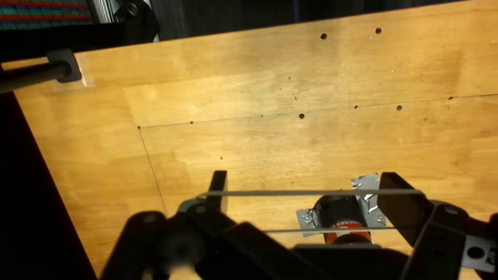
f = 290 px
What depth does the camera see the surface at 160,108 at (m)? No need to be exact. 0.53 m, roughly.
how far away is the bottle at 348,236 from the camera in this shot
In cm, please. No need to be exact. Looks like 45 cm.
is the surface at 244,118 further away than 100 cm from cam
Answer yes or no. no
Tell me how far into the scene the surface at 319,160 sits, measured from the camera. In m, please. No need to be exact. It's 0.53 m away.
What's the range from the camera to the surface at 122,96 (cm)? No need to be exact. It's 53 cm away.
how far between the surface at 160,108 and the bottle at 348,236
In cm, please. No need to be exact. approx 39 cm
